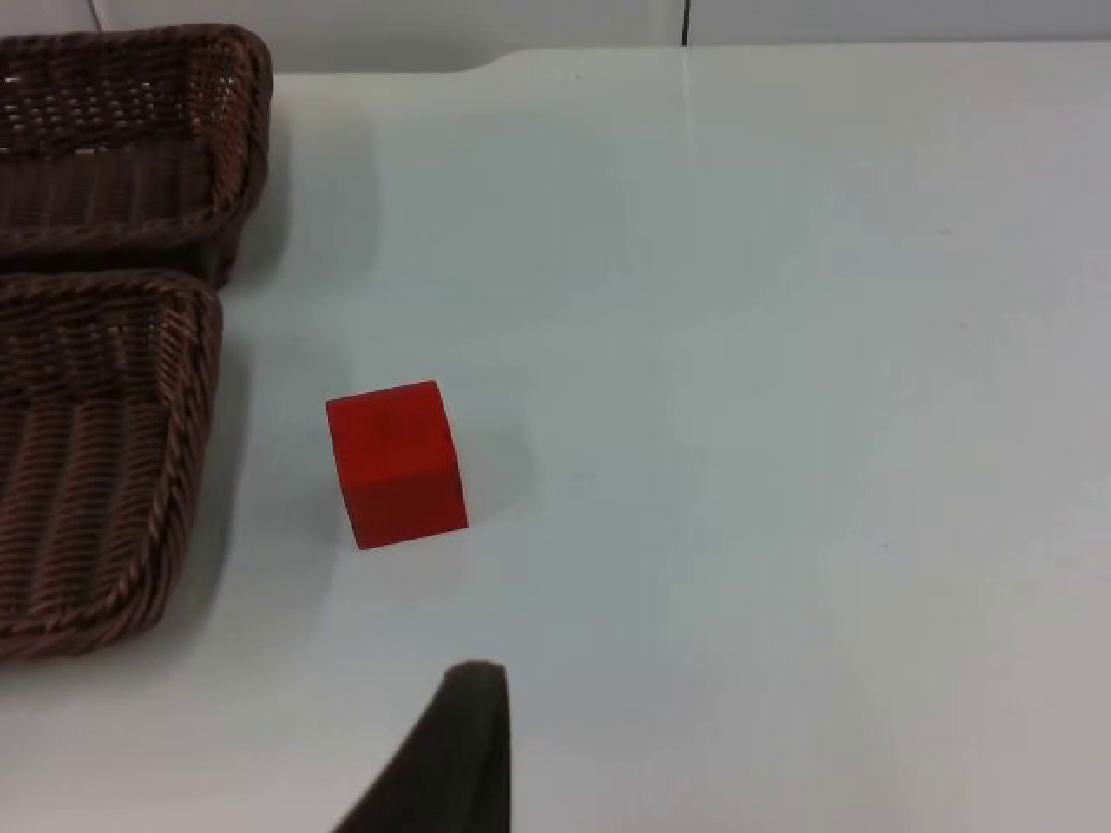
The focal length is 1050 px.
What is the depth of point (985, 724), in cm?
40.7
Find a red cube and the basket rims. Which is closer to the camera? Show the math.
Red cube: at (396, 464), depth ≈ 43.3 cm
Basket rims: at (122, 294), depth ≈ 48.0 cm
Compare the depths: 43.3 < 48.0
Answer: red cube
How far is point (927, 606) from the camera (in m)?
0.44
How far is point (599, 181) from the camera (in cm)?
63.1
